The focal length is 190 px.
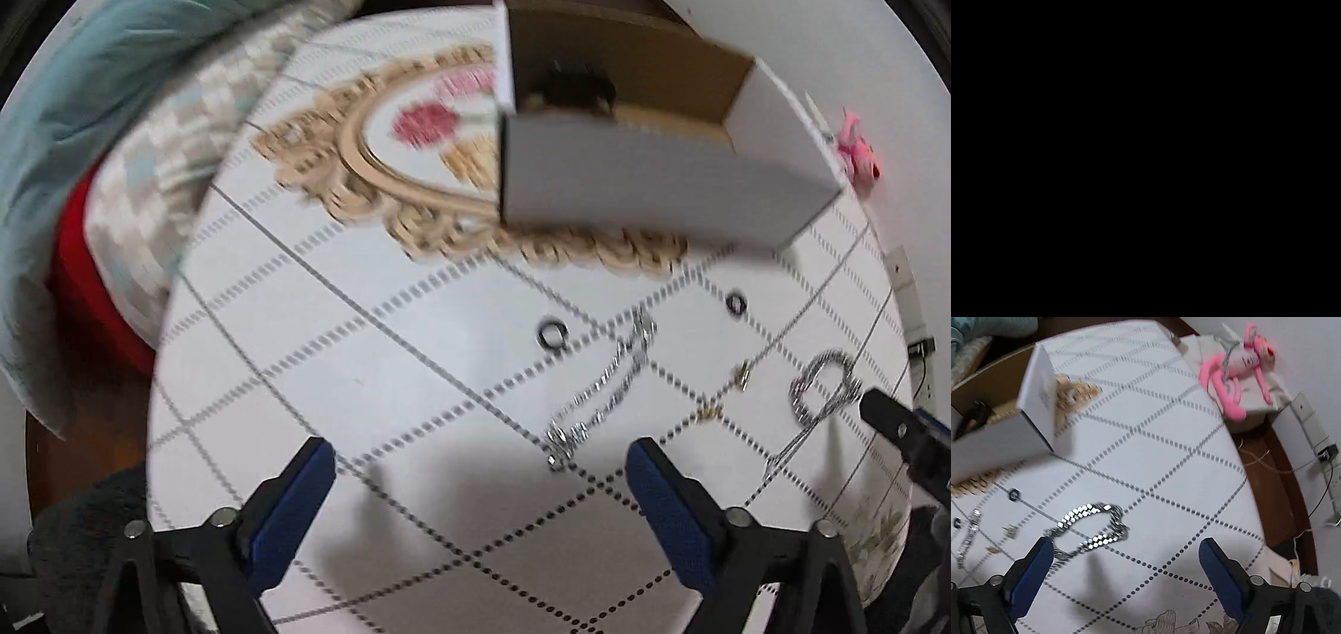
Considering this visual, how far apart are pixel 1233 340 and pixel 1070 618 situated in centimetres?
87.7

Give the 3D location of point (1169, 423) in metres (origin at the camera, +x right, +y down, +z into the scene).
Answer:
(0.026, -0.056, 0.202)

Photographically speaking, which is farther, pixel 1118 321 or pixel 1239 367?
pixel 1118 321

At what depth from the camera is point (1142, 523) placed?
0.162m

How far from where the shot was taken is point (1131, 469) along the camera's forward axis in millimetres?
181

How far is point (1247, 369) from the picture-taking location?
561 mm

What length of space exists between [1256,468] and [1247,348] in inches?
17.74

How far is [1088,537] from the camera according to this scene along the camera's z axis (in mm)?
156

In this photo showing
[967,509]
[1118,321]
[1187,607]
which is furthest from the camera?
[1118,321]

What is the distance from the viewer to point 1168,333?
358 millimetres

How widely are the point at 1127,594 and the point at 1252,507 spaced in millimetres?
140

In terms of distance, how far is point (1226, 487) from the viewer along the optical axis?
0.576 ft

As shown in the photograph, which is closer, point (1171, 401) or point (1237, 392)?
point (1171, 401)

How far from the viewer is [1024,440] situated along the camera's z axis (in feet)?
0.505

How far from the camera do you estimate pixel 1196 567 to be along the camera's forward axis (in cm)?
14.9

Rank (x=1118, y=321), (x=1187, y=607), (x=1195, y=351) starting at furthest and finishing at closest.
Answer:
(x=1118, y=321)
(x=1195, y=351)
(x=1187, y=607)

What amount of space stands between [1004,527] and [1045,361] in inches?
7.62

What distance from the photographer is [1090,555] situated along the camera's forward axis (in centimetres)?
15.1

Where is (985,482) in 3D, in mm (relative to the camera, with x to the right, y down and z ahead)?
(-188, 6, 172)

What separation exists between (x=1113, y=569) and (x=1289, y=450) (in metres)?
0.754

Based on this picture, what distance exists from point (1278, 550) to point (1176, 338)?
733 mm

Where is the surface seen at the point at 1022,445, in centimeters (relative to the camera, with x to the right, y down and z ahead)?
(-11.9, -3.0, 16.0)

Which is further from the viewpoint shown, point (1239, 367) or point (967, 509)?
point (1239, 367)
